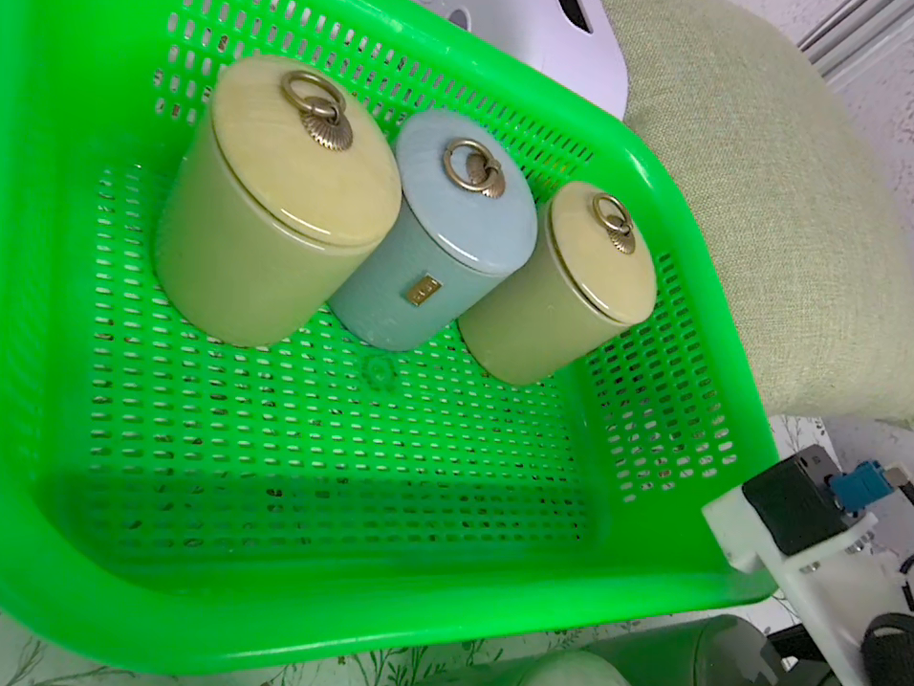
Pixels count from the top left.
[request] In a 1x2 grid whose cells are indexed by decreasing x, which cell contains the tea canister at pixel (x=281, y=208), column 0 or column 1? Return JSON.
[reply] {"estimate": "column 1"}
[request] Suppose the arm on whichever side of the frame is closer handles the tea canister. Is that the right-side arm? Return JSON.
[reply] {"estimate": "no"}
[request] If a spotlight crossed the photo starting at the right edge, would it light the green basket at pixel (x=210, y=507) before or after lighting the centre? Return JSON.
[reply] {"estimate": "after"}
